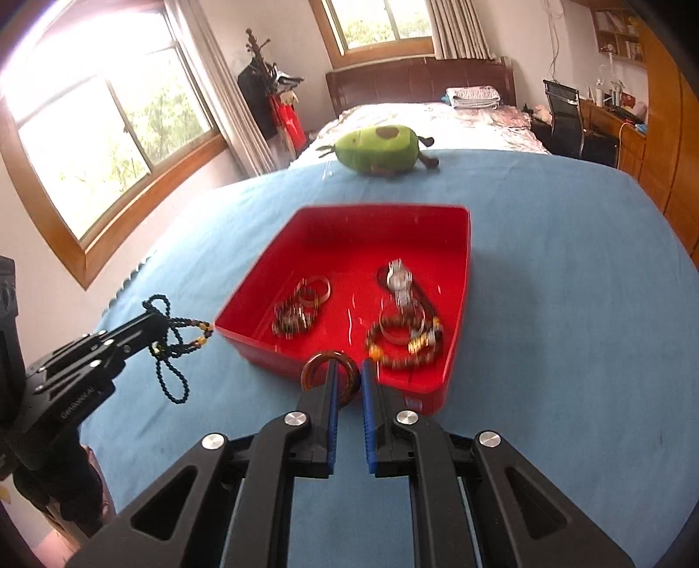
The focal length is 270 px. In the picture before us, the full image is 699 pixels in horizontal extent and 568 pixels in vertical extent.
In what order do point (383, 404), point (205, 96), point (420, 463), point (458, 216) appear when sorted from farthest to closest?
point (205, 96) → point (458, 216) → point (383, 404) → point (420, 463)

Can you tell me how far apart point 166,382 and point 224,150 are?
1.996 m

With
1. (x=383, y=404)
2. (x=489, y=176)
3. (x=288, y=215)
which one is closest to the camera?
(x=383, y=404)

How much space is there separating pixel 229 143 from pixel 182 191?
1.895 ft

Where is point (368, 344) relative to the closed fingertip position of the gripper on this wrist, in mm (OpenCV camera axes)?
(19, 12, 151)

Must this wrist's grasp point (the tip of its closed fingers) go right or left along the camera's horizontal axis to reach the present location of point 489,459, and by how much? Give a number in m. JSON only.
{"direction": "right", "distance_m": 0.034}

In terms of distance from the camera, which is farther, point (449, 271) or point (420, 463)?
point (449, 271)

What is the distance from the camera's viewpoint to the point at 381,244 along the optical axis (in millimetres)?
386

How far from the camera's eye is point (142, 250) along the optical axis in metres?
1.211

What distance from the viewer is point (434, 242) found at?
13.63 inches

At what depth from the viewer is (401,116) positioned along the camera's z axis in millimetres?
1805

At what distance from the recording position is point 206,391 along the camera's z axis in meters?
0.302

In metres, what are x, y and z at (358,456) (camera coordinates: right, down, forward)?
(0.009, 0.144, 0.215)

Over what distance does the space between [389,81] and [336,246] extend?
251.8 cm

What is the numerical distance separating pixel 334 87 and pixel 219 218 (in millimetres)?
2395

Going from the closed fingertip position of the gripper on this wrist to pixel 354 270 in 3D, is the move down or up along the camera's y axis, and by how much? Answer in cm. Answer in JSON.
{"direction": "up", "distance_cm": 7.5}

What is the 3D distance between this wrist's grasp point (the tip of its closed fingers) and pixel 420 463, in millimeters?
77

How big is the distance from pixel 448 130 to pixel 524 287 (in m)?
1.729

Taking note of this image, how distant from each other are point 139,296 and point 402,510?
70.5 cm

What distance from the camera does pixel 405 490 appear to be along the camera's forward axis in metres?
0.184

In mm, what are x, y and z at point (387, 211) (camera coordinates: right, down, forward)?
(51, -116, 343)

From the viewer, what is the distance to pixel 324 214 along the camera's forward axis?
0.385 m

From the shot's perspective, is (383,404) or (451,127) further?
(451,127)

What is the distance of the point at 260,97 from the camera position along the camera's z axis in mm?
1748

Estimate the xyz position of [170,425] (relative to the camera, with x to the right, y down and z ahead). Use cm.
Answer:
(-24.6, 17.4, 27.8)

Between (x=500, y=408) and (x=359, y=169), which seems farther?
(x=359, y=169)

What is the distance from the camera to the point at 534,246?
305 mm
